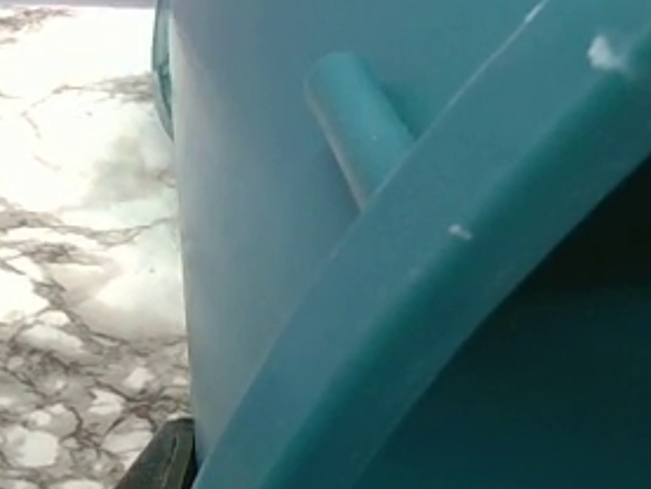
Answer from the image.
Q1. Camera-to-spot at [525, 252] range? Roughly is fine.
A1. 6 cm

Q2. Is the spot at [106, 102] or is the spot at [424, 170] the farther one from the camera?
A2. the spot at [106, 102]

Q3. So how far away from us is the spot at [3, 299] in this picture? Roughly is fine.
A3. 52 cm

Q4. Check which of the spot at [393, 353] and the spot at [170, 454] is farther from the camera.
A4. the spot at [170, 454]

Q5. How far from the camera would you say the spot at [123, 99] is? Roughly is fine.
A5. 63 cm

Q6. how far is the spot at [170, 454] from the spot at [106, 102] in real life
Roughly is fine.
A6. 53 cm

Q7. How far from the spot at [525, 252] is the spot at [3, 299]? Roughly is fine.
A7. 50 cm

